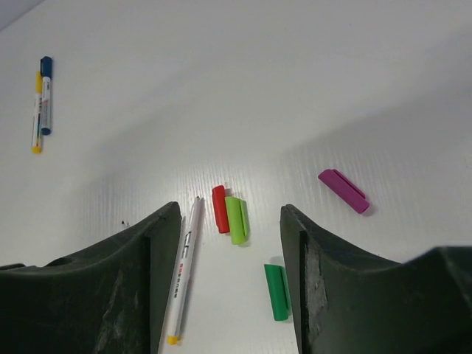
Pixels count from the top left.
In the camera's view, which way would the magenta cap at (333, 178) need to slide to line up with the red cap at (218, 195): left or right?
left
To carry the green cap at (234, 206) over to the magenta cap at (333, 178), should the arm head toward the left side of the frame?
no
